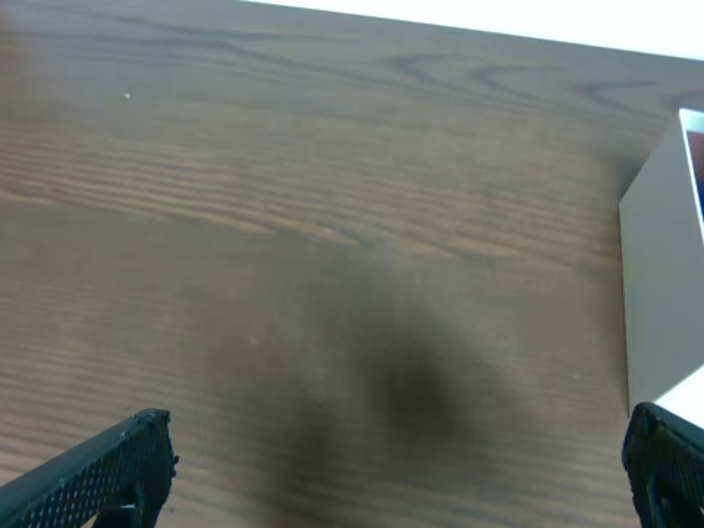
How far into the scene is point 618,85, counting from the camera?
48.6 cm

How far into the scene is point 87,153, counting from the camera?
39.7 cm

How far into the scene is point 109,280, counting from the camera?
32.0 cm

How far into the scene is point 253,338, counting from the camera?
29.6 cm

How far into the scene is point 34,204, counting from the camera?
36.1 cm

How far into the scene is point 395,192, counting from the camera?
37.7 cm

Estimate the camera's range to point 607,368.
28.5 cm

